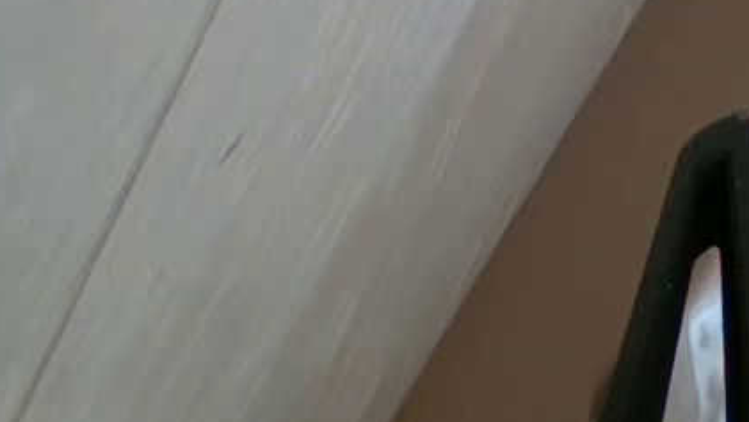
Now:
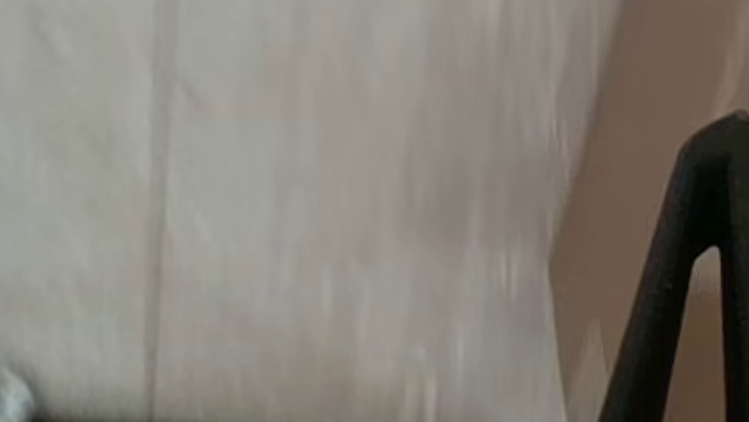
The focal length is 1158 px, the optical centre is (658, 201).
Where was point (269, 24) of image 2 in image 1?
[149, 337]
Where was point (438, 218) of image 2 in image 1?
out of view
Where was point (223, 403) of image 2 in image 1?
out of view
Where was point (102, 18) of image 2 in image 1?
[3, 314]
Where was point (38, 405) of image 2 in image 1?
out of view
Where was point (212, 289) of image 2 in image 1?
out of view
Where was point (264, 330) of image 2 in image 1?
out of view
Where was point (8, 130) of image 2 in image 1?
out of view
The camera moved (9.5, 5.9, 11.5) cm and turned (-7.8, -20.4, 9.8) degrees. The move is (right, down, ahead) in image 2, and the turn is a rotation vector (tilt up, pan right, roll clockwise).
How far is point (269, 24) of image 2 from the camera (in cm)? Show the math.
In image 1: (149, 337)
Lens distortion: small
With the camera's turn undone = (149, 337) rotated by (7.8, 20.4, -9.8) degrees = (606, 217)
Disparity in x = 606 − 269 = 337 px
Pixels from centre = 606 − 658 = -52 px
Depth = (focal length × move right − pixels from centre × move ahead) ÷ disparity = (1158 × 9.5 − (-52) × 11.5) ÷ 337 = (11001 − (-598)) ÷ 337 = 11599 ÷ 337 = 34.4 cm
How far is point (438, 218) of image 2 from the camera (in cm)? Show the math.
In image 1: out of view, so can't triangulate
Depth by eye ≈ 38.3 cm
